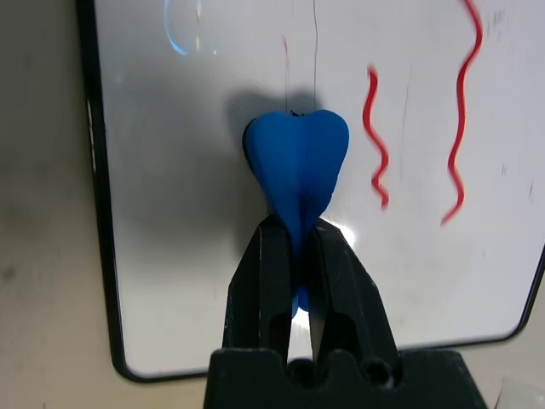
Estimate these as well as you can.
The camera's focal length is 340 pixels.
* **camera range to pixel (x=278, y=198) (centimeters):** 10.9
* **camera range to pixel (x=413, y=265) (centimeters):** 15.5
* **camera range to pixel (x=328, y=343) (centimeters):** 8.4
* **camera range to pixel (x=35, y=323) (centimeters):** 12.4
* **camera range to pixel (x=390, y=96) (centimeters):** 13.0
